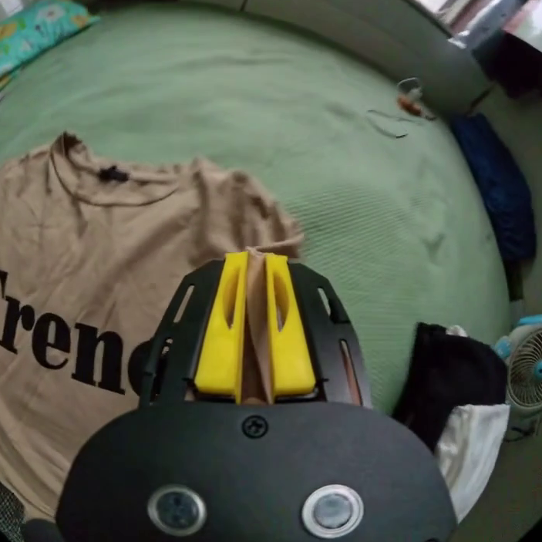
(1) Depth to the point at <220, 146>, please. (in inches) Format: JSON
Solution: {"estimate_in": 11}
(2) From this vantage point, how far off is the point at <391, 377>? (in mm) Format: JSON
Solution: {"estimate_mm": 265}
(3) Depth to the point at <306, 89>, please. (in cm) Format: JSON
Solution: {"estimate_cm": 43}
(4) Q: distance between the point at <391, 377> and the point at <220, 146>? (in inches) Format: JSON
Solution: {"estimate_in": 17}
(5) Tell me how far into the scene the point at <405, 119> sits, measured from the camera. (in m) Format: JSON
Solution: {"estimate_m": 0.56}
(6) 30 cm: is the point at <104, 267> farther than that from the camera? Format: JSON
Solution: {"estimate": false}
